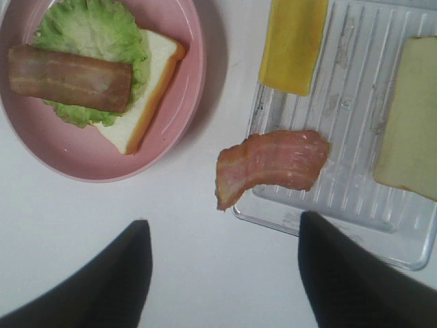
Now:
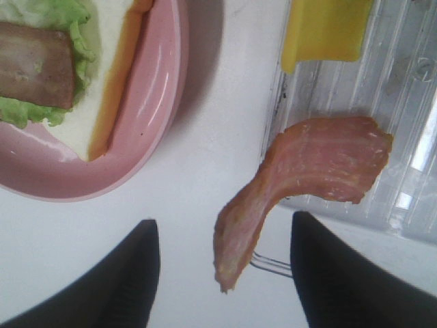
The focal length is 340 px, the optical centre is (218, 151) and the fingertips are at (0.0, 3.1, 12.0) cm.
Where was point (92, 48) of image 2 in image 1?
[144, 76]
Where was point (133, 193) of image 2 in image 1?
[148, 187]
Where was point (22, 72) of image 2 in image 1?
[93, 89]
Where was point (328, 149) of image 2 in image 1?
[289, 151]
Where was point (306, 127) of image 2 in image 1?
[275, 136]
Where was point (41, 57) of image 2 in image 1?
[109, 79]
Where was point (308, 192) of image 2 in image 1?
[276, 182]
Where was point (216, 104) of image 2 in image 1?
[217, 122]
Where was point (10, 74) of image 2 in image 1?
[85, 90]
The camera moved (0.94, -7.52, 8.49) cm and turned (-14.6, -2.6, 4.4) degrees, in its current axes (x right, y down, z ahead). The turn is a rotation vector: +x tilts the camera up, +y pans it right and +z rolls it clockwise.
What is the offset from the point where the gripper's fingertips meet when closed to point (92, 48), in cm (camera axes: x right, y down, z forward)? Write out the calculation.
In image 1: (144, 76)
Lens distortion: small
Corrected for the turn = (144, 76) rotated by (14.6, 2.6, -4.4) degrees = (144, -15)
Shift in y = -15 - 48 = -63 px
Pixels from centre = -15 - 151 = -166 px
Depth = (focal length * move down - pixels from centre * move ahead) / shift = (340 * (-7.52) - (-166) * 8.49) / (-63) = (-2556.8 - (-1409.34)) / (-63) = -1147.46 / (-63) = 18.2 cm
Right of the camera = (x - centre x) * depth / focal length = (92 - 218) * 18.2 / 340 = -6.7 cm
Down from the camera = (y - centre y) * depth / focal length = (48 - 151) * 18.2 / 340 = -5.5 cm
From the fingertips = (right, down, depth) - fingertips = (-6.7, -5.5, 18.2) - (0.0, 3.1, 12.0) = (-6.7, -8.6, 6.2) cm
If I closed now, would that point be between the fingertips? no
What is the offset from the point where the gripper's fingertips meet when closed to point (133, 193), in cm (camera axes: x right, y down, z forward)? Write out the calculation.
In image 1: (148, 187)
Lens distortion: small
Corrected for the turn = (148, 187) rotated by (14.6, 2.6, -4.4) degrees = (163, 105)
Shift in y = 105 - 193 = -88 px
Pixels from centre = 105 - 151 = -46 px
Depth = (focal length * move down - pixels from centre * move ahead) / shift = (340 * (-7.52) - (-46) * 8.49) / (-88) = (-2556.8 - (-390.54)) / (-88) = -2166.26 / (-88) = 24.6 cm
Right of the camera = (x - centre x) * depth / focal length = (133 - 218) * 24.6 / 340 = -6.2 cm
Down from the camera = (y - centre y) * depth / focal length = (193 - 151) * 24.6 / 340 = 3.0 cm
From the fingertips = (right, down, depth) - fingertips = (-6.2, 3.0, 24.6) - (0.0, 3.1, 12.0) = (-6.2, -0.1, 12.6) cm
If I closed now, would that point be between the fingertips? no
